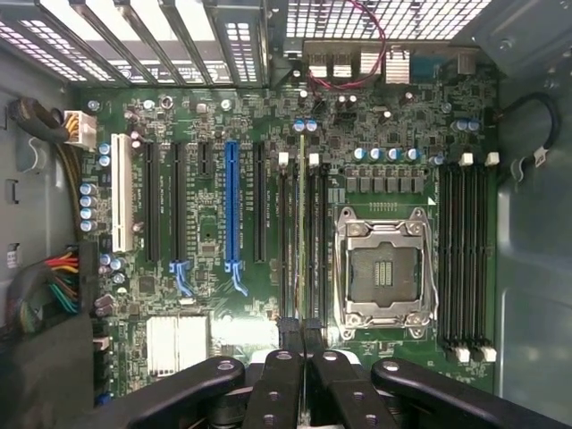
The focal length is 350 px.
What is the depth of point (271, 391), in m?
0.087
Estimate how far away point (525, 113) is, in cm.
24.5
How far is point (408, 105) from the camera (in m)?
0.274
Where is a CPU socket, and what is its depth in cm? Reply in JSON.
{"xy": [384, 285], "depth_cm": 27.3}
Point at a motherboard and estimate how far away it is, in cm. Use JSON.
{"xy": [243, 209], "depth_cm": 27.1}
